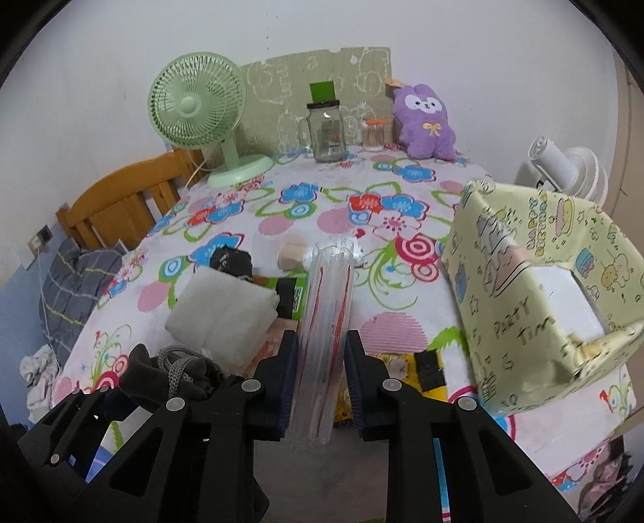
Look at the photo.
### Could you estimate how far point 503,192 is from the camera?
Relative to the camera, point 503,192 sits at a depth of 6.1 in.

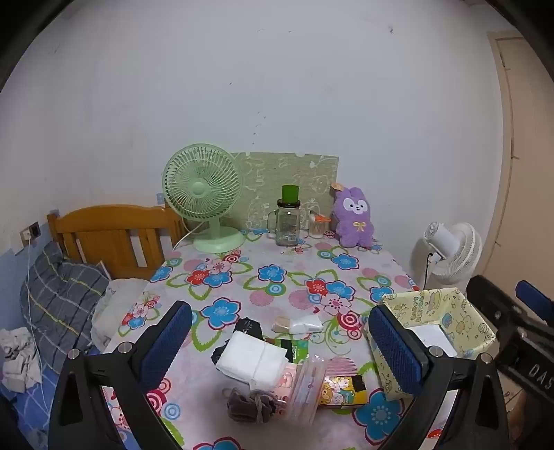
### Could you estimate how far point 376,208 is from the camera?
Relative to the camera, point 376,208 sits at a depth of 30.9 in.

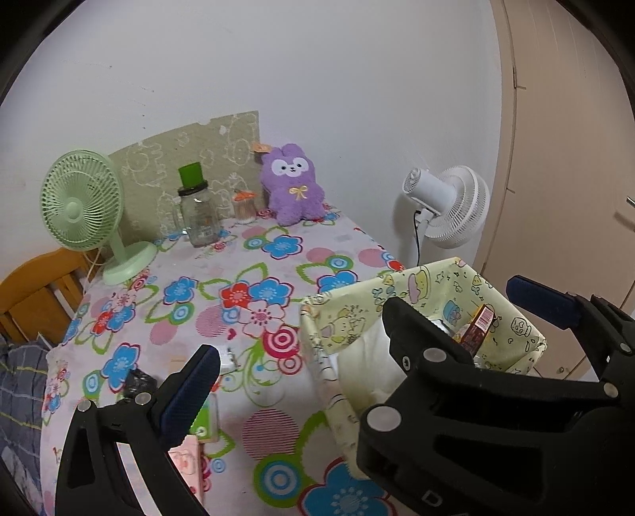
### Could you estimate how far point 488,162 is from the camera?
Relative to the camera, point 488,162 sits at a depth of 33.5 in.

